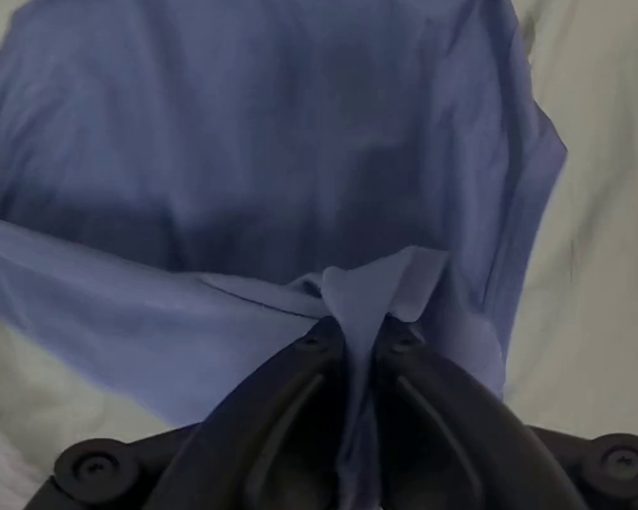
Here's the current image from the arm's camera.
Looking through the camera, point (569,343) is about 157mm away.
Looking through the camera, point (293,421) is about 74mm away.
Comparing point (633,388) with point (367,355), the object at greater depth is point (633,388).
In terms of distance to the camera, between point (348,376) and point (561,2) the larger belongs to point (561,2).
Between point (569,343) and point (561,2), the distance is 209mm.
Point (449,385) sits 75mm from the camera.
